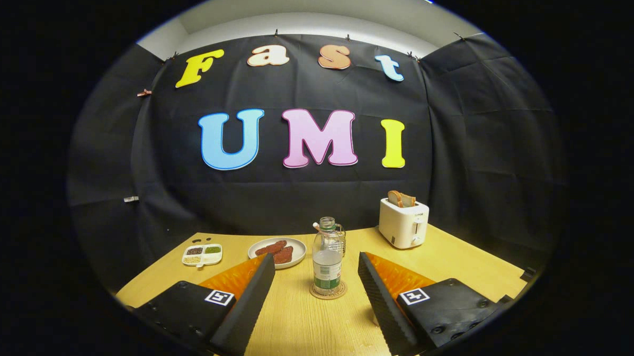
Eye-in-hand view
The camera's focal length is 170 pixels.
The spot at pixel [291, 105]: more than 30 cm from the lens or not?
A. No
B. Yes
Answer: B
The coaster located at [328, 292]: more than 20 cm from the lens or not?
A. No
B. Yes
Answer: B
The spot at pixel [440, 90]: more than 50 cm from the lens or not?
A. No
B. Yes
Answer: B
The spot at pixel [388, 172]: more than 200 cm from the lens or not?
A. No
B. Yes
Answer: A
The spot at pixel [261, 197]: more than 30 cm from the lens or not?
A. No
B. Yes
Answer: B
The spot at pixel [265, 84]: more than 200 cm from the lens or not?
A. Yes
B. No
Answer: B
